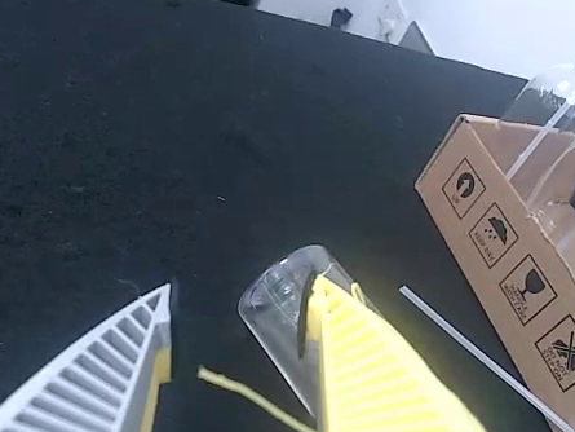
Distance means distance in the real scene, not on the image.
The spot at (x=470, y=136) lies at a distance from the spot at (x=344, y=355) of about 227 mm.
The difference in camera distance, the spot at (x=495, y=43) minus the spot at (x=100, y=382), is 1146 mm.
Between the spot at (x=101, y=113) and the spot at (x=102, y=423), the one that lies farther from the camera is the spot at (x=101, y=113).
